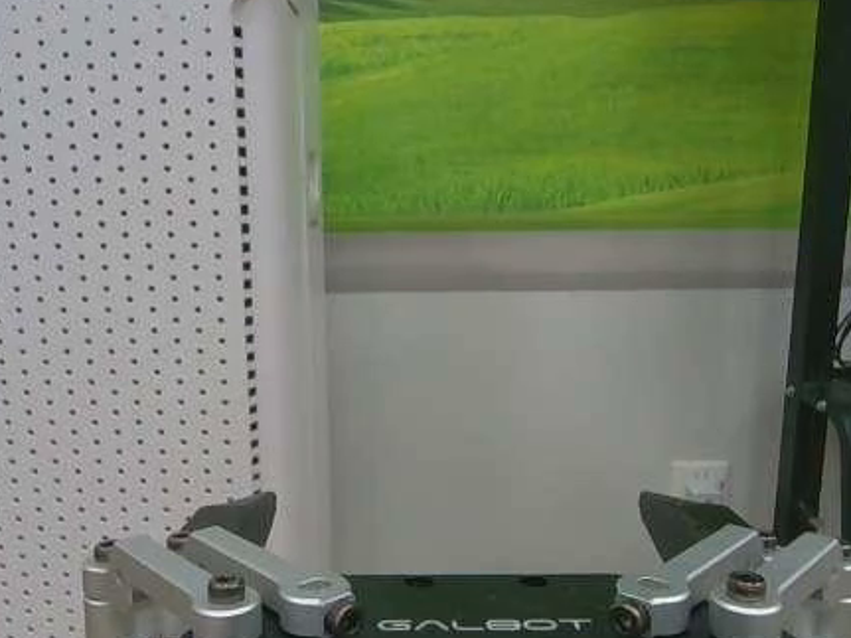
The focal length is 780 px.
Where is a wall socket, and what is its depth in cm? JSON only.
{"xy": [699, 480], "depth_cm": 115.5}
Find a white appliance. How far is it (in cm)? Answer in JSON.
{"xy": [54, 309], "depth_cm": 58.8}
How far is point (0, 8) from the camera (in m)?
0.55
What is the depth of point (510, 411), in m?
1.15
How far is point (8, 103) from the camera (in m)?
0.56
